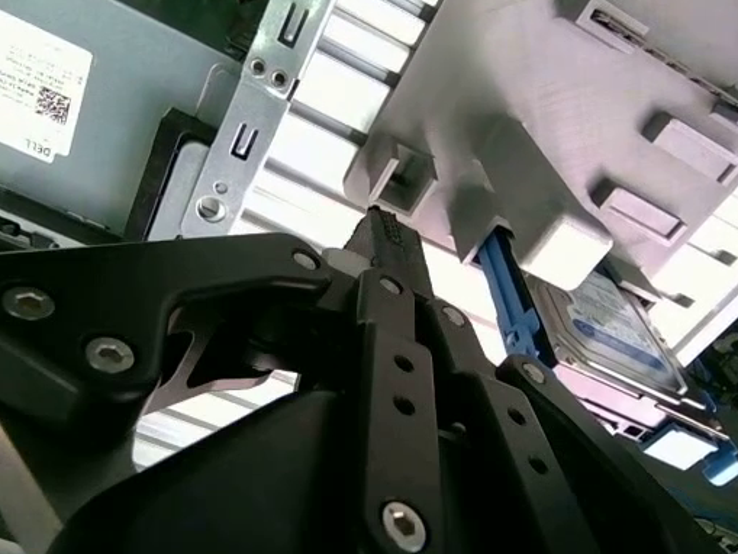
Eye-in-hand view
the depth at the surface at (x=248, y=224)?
381 millimeters
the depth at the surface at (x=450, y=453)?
91 millimeters
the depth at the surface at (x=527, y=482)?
79 millimeters
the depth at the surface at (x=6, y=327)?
69 millimeters
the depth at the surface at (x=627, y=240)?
381 millimeters
